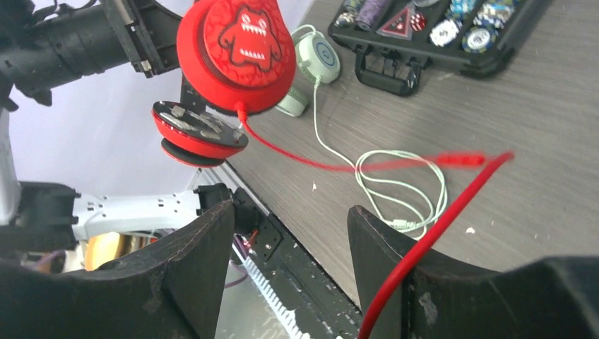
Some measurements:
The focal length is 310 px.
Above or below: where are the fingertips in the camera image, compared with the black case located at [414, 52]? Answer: below
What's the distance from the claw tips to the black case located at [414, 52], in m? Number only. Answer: 0.420
